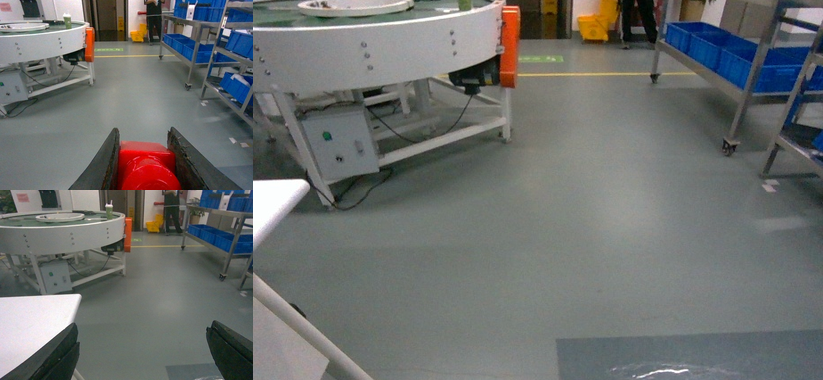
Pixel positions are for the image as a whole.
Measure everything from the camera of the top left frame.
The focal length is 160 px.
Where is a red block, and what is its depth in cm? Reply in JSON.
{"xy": [146, 168], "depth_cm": 7.1}
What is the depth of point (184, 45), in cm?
239.5
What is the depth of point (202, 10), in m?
2.237
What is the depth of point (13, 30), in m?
1.862
